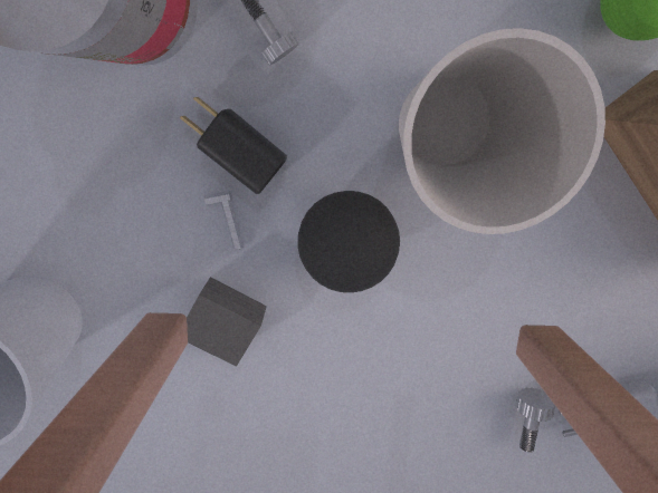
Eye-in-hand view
What's the range from the camera to the block seen at (223, 321)? Reply in plain English. Approximately 27.8 centimetres.
Distance from the ball seen at (349, 241) to the plug seen at (238, 148)? Reply in plain English. approx 7.7 centimetres
Does point (488, 434) lie beyond 50 centimetres of the camera? no
Which is the closer of the two, point (146, 45) or the plug seen at (238, 148)? Reply in plain English. Point (146, 45) is closer.
Out of the bolt seen at (266, 27) and point (310, 177), which one is the farther away? Reply in plain English. Point (310, 177) is farther.
